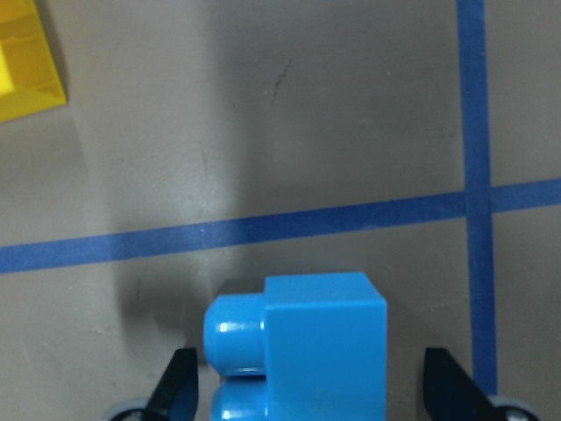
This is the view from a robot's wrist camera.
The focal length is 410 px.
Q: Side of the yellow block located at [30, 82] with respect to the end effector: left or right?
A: Left, that's it.
